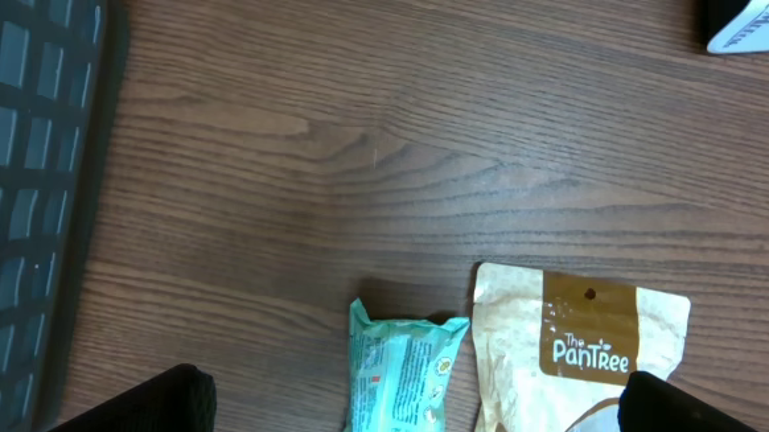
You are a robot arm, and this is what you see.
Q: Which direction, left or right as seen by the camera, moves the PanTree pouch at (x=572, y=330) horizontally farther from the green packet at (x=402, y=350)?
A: Right.
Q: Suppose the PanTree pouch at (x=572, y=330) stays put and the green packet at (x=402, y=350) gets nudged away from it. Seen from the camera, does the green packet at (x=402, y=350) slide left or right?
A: Left.
